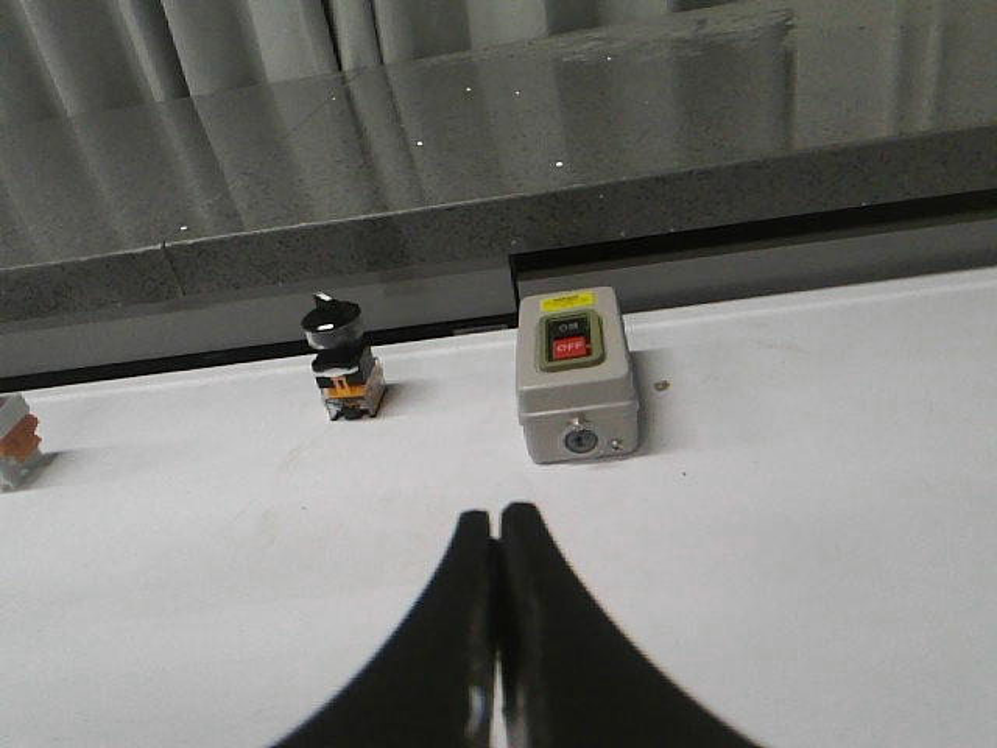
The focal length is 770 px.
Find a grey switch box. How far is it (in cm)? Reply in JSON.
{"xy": [577, 393], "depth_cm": 36.8}
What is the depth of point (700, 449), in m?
0.39
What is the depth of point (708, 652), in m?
0.29
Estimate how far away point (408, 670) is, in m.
0.07
